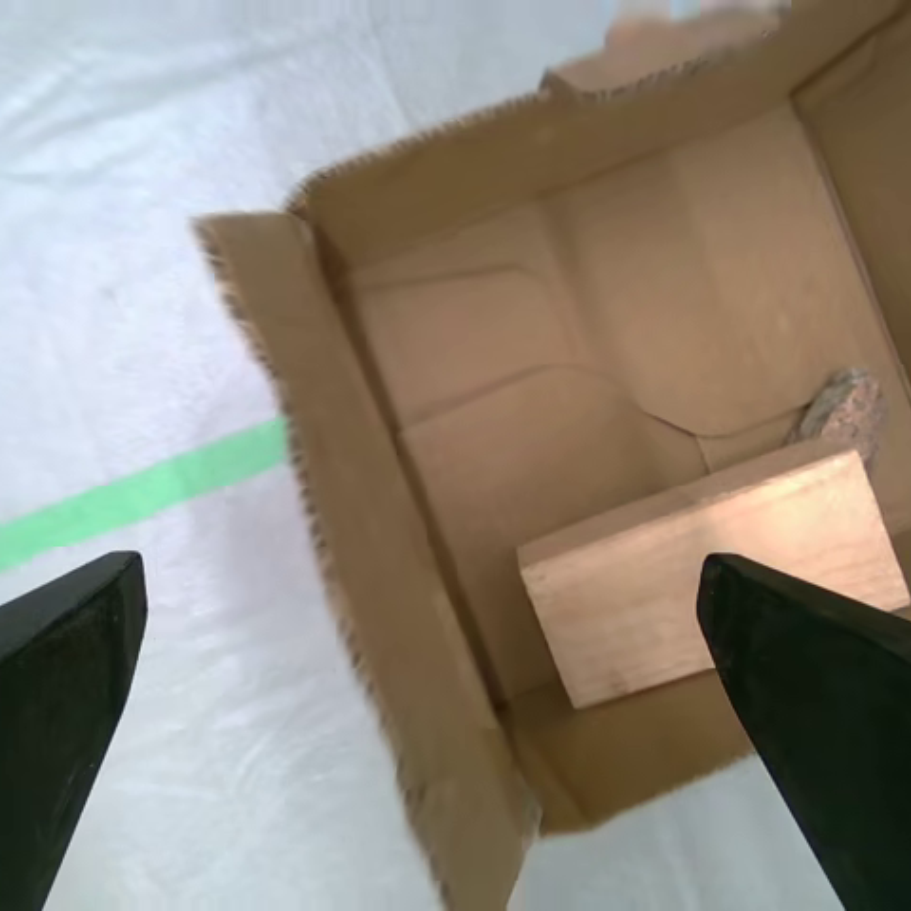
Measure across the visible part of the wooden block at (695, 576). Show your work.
True size: about 12.1 cm
Endpoints: (544, 627), (879, 516)
Size in the image = sqrt((879 - 544)^2 + (627 - 516)^2) = 353 px
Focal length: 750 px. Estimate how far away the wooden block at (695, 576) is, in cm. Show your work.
Depth = focal length * true size / size in the image = 750 * 12.1 / 353 = 25.7 cm
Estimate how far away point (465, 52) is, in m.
0.319
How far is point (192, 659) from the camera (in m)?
0.319
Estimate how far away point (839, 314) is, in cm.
31.4
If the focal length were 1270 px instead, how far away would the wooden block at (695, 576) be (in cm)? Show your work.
Depth = focal length * true size / size in the image = 1270 * 12.1 / 353 = 43.5 cm
